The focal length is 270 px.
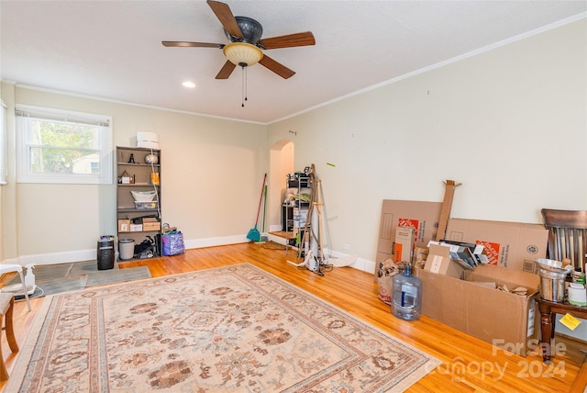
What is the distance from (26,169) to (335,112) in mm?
4927

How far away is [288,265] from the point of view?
14.3ft

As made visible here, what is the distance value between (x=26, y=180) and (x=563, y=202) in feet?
21.9

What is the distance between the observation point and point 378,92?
3818 millimetres

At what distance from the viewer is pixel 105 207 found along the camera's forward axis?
465 centimetres

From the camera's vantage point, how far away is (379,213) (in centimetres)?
381

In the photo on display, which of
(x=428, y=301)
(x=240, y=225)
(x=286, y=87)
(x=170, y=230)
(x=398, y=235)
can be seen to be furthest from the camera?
(x=240, y=225)

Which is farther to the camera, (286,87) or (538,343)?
(286,87)

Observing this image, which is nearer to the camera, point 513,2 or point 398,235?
point 513,2

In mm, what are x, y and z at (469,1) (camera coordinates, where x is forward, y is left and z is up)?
(2074, -1371, 1522)

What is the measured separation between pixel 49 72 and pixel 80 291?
2.86 meters

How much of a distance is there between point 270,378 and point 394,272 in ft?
5.85

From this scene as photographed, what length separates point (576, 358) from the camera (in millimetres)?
2023

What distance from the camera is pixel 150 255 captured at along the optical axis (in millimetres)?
4762

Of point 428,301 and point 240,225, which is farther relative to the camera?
point 240,225

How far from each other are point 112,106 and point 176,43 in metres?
3.27

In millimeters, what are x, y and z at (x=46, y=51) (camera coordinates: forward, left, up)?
(2938, 2733, 1597)

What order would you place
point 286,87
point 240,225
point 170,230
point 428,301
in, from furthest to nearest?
point 240,225, point 170,230, point 286,87, point 428,301

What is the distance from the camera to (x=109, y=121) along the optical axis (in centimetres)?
462

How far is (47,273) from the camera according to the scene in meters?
3.84

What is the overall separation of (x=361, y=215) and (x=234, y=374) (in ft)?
9.31

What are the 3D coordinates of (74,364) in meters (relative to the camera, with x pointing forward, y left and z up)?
(1.90, 1.57, -1.20)

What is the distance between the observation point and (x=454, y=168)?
120 inches
